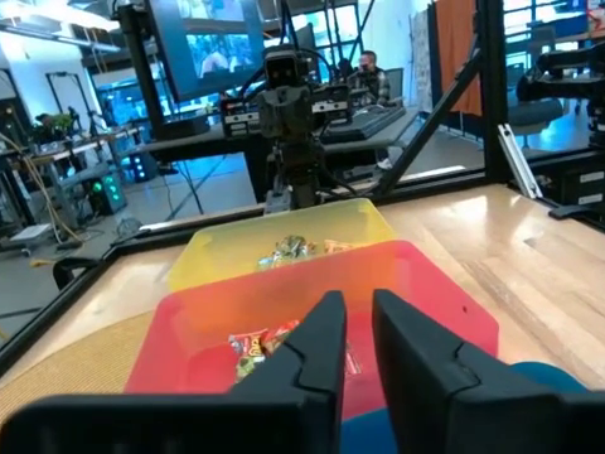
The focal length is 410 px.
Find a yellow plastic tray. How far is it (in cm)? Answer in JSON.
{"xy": [228, 246], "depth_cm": 59.2}
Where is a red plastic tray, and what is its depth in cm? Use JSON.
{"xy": [251, 303], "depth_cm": 42.6}
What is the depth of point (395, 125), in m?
1.24
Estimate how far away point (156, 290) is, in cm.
59.9
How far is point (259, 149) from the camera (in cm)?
123.4
